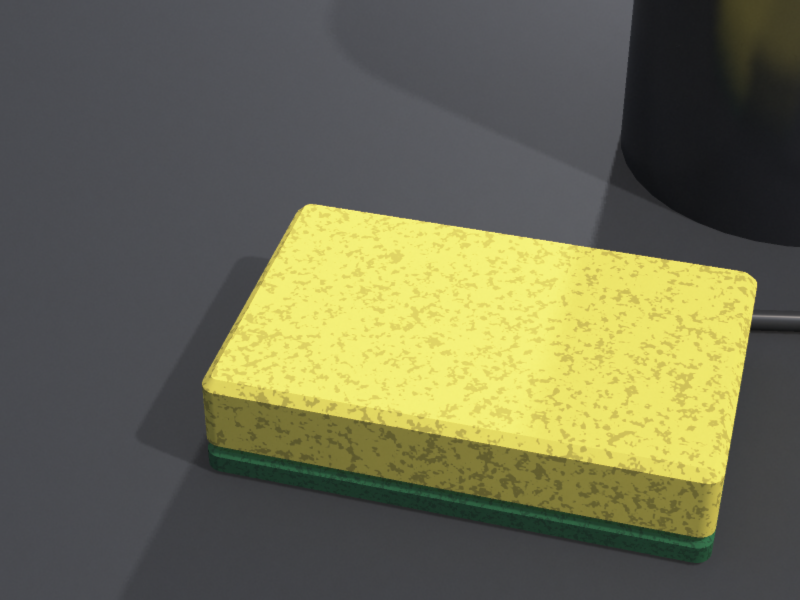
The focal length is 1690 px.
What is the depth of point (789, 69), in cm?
38.3
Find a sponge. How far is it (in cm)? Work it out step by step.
Position in the image: (487, 379)
Edges: (229, 333), (734, 420)
Apparent size = sqrt((734 - 229)^2 + (420 - 333)^2) = 512 px
True size: about 10.3 cm
Distance = focal length * true size / apparent size = 1690 * 10.3 / 512 = 34.0 cm
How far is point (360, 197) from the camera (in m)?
0.428
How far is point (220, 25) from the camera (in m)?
0.499
